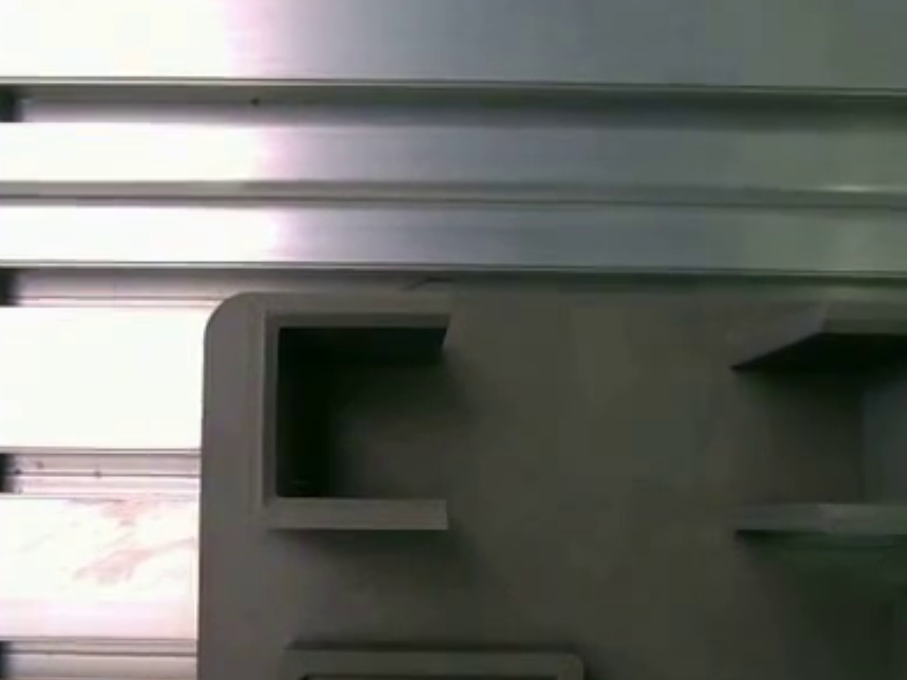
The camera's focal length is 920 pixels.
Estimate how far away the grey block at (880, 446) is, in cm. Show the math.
Real size ≈ 3.8 cm
Opposite edges: (880, 308), (880, 535)
Size in the image = 535 − 308 = 227 px
Distance = focal length × real size / size in the image = 920 × 3.8 / 227 = 15.4 cm
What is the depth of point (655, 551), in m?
0.187
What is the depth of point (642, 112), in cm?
19.8
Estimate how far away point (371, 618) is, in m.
0.187
